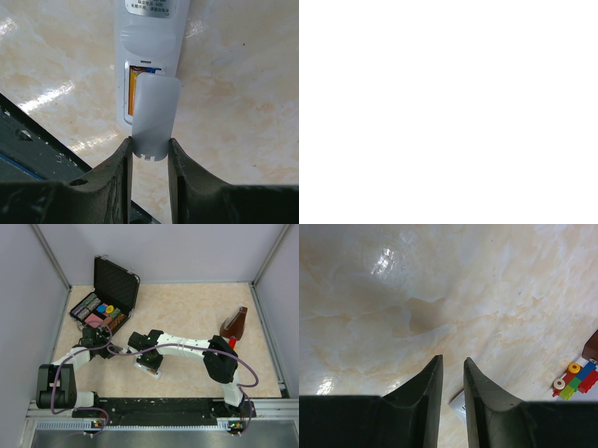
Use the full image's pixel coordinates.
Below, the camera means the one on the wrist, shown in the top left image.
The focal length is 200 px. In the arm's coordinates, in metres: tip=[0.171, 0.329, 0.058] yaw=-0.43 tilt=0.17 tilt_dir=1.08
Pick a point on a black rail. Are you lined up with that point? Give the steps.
Black rail: pixel (1, 131)
Going straight down, the gripper lands at: (151, 141)
Offset right in the picture: about -0.157 m
Offset up in the picture: about -0.038 m, ignoring height (the point only appears above the landing spot because of the viewpoint)
Picture right, in the arm's axes = (cos(yaw), sin(yaw)) = (cos(-0.43), sin(-0.43)) = (0.909, -0.417)
Picture up, in the arm's axes = (-sin(yaw), cos(yaw)) = (0.417, 0.909)
Move = offset right * picture right + offset up * picture up = -0.157 * (0.909, -0.417) + (-0.038) * (0.417, 0.909) = (-0.159, 0.031) m
Target = tip + move = (0.171, 0.329) + (-0.159, 0.031) = (0.012, 0.360) m
Distance to move = sqrt((-0.159)^2 + 0.031^2) = 0.162 m
Lined up (within 0.02 m)? 0.162 >= 0.02, so no
